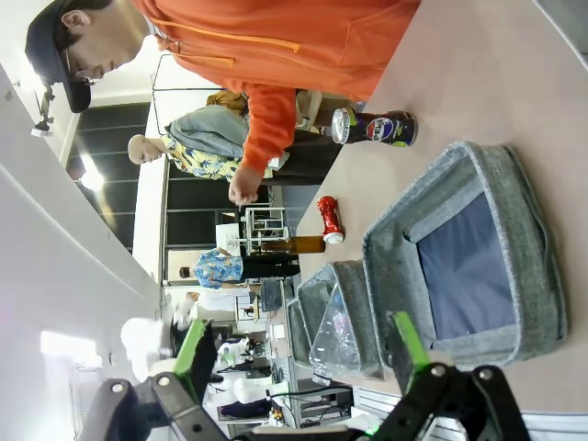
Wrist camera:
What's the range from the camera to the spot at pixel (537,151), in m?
0.271
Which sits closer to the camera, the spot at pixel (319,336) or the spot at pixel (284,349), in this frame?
spot at pixel (319,336)
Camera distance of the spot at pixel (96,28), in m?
0.446
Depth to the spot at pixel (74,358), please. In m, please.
2.473
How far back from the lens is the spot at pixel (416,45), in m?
0.460
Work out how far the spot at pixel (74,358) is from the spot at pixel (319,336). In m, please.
2.868
